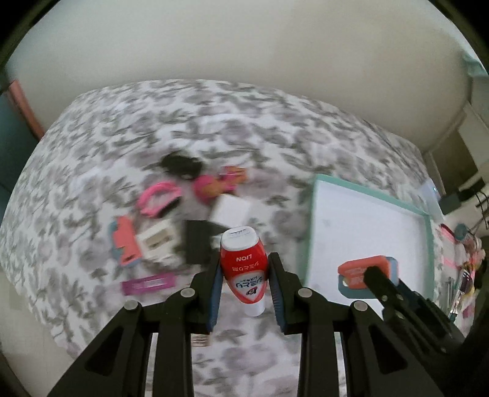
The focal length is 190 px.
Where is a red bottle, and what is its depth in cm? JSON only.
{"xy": [243, 255], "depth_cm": 9.9}
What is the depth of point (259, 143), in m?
0.320
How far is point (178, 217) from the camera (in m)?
0.258
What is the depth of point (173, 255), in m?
0.235
